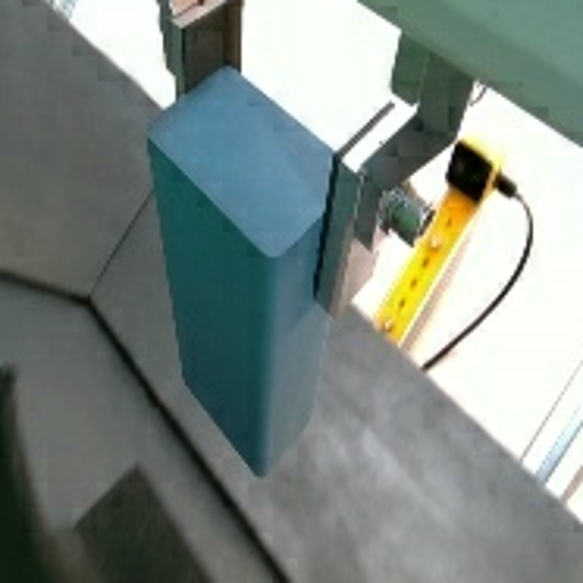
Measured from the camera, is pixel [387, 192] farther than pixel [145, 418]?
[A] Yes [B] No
B
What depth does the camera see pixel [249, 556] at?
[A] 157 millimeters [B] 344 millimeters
B
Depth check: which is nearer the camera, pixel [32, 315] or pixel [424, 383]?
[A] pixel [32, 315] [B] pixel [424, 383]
A
